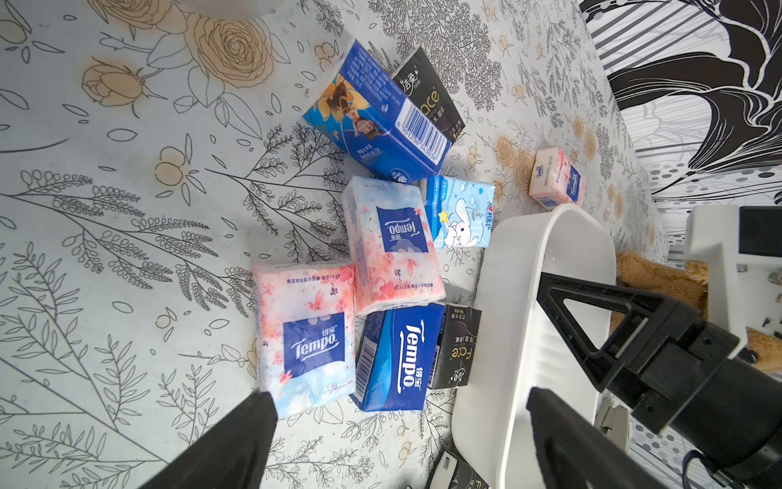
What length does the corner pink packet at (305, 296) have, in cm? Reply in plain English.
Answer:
In real life, the corner pink packet at (305, 296) is about 7.5 cm long.
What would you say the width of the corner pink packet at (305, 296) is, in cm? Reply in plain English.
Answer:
The real width of the corner pink packet at (305, 296) is roughly 5.0 cm.
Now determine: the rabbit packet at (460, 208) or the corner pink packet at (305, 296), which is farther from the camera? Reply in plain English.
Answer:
As for the rabbit packet at (460, 208) and the corner pink packet at (305, 296), the farther away is the rabbit packet.
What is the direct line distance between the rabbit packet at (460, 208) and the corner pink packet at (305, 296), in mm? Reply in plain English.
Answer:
Straight-line distance, the rabbit packet at (460, 208) to the corner pink packet at (305, 296): 127 mm.
